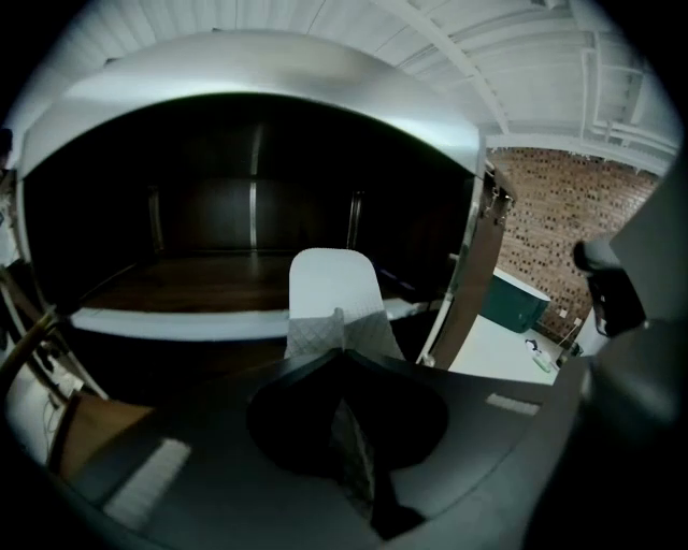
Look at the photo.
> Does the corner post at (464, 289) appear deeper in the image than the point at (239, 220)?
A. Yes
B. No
B
